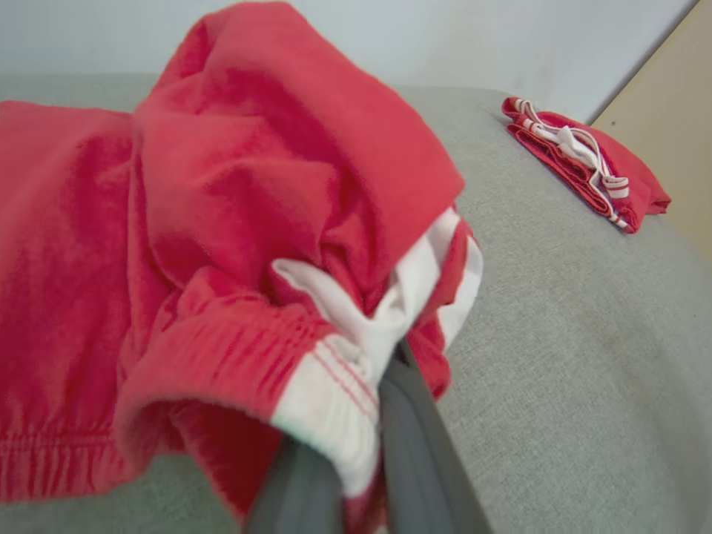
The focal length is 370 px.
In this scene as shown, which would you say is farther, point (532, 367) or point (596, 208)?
point (596, 208)

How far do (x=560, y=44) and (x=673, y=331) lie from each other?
80.4cm

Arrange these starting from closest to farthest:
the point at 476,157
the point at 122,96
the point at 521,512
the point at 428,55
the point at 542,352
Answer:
1. the point at 521,512
2. the point at 542,352
3. the point at 122,96
4. the point at 476,157
5. the point at 428,55

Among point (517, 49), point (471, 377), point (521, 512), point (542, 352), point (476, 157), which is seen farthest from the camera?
point (517, 49)

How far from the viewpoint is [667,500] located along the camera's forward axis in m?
0.180

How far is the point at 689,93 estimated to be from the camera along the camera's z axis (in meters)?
0.834

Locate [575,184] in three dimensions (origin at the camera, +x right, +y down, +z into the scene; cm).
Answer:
(21.6, -8.1, 35.8)

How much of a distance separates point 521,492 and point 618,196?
31.4cm

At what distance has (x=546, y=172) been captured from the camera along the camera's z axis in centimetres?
35.9

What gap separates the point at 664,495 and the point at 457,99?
0.409 m

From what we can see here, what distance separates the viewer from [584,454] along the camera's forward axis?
178mm

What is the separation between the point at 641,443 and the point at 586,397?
3.8cm

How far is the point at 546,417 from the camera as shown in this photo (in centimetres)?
18.1

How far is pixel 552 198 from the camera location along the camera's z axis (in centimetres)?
32.3

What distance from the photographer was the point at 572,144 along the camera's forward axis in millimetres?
378

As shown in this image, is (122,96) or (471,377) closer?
(471,377)

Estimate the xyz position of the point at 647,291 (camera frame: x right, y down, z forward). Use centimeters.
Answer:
(22.8, 2.0, 28.2)

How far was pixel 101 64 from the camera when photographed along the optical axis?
0.407m

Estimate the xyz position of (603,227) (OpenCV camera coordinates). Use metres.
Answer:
(0.219, -0.035, 0.322)

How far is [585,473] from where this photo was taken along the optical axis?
0.565 feet

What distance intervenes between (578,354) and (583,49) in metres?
0.956

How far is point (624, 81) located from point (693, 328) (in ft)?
3.535
